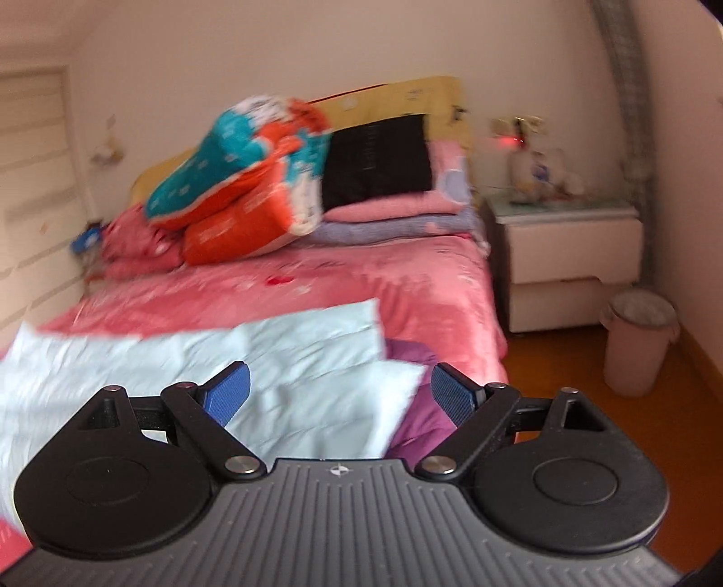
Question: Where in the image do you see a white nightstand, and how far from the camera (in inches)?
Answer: (570,253), 33 inches

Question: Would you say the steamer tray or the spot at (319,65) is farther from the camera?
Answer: not in this picture

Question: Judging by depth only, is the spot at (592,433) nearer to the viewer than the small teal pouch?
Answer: no small teal pouch in this image

